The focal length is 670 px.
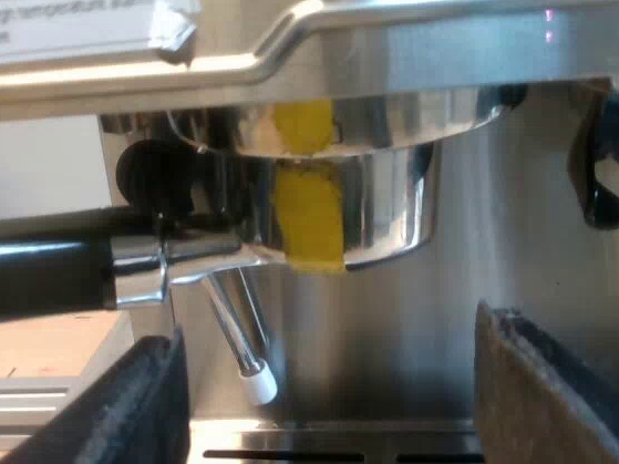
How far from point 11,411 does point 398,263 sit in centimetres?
25.7

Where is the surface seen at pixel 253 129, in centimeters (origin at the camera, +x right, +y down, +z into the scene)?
(-1.2, -2.3, 14.9)

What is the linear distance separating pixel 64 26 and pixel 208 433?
21.3cm

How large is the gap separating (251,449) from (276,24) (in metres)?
0.209

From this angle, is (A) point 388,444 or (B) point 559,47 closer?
(B) point 559,47

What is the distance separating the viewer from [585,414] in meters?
0.082

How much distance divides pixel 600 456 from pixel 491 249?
0.178m

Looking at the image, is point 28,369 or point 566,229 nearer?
point 566,229

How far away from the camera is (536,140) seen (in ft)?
0.770

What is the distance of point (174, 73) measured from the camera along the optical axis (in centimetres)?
12.6

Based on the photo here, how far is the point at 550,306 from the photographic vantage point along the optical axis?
0.256 metres

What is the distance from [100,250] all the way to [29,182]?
74.9 cm

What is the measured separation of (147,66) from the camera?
126mm

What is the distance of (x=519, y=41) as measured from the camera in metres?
0.119

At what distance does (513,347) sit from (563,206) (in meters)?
0.154

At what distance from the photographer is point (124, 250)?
0.185 meters

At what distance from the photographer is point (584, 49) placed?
4.69 inches

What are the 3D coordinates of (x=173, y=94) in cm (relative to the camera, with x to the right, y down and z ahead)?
(-2.6, -2.6, 12.9)

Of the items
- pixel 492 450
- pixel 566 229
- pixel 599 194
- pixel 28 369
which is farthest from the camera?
pixel 28 369

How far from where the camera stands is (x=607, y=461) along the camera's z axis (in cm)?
7.5

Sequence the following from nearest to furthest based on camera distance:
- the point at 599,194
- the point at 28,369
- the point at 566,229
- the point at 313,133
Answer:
the point at 313,133 → the point at 599,194 → the point at 566,229 → the point at 28,369

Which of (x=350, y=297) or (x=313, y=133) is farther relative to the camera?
(x=350, y=297)

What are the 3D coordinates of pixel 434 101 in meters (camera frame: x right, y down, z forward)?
(0.027, -0.028, 0.145)
